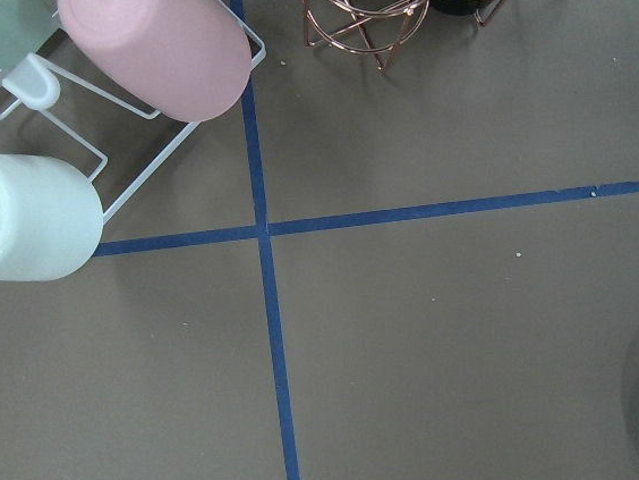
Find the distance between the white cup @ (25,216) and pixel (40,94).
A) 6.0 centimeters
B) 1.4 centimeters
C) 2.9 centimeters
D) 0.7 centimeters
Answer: A
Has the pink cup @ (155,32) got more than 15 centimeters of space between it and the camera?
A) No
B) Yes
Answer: B
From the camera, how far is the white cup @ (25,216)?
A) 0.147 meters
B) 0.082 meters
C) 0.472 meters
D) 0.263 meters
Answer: D
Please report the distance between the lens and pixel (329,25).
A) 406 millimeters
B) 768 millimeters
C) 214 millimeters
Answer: A
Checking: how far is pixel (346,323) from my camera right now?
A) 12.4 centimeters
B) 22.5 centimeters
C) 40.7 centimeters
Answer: C
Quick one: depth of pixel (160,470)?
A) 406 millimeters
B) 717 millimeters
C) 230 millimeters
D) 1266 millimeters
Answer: A
